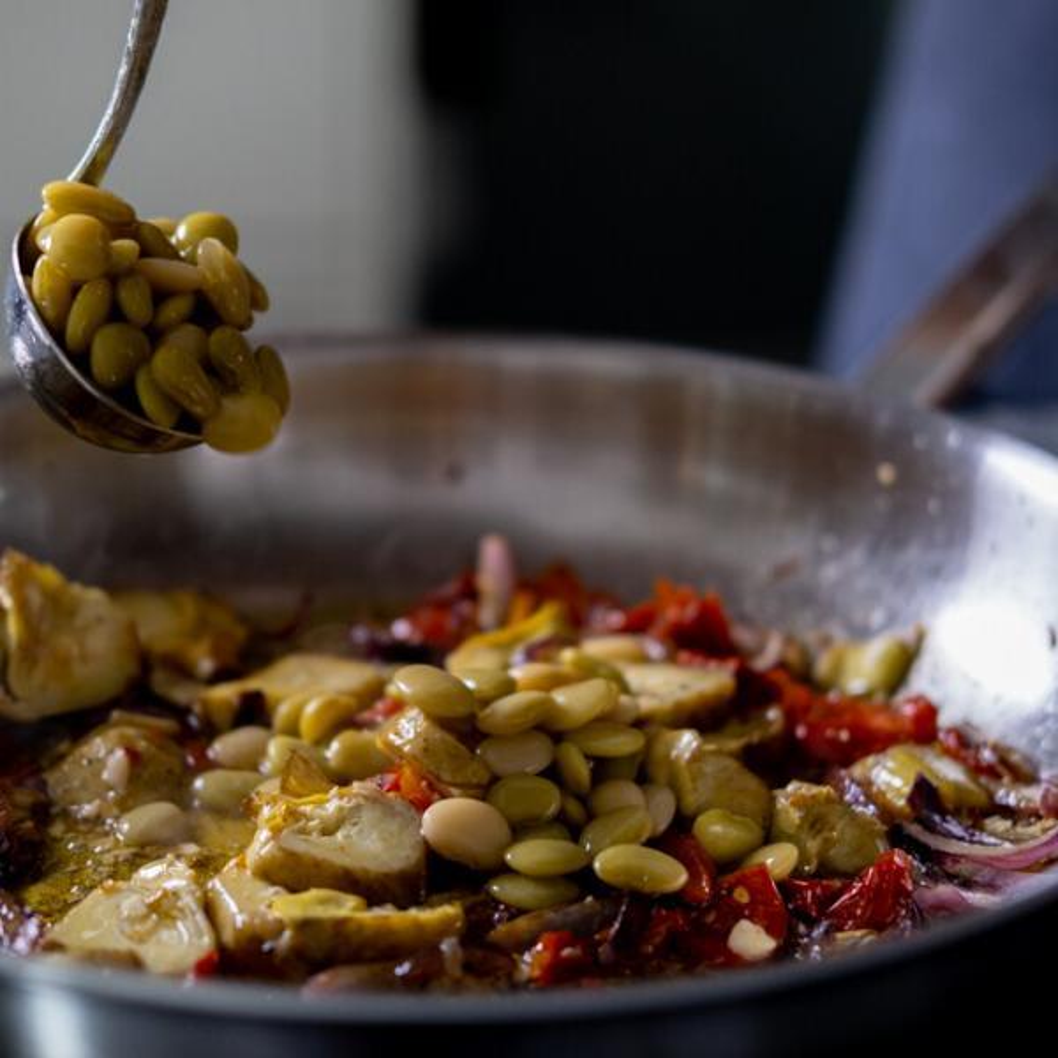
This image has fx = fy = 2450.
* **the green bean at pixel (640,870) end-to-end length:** 22 millimetres
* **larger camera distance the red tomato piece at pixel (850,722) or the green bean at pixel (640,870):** the red tomato piece
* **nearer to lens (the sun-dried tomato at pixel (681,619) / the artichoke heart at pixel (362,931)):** the artichoke heart
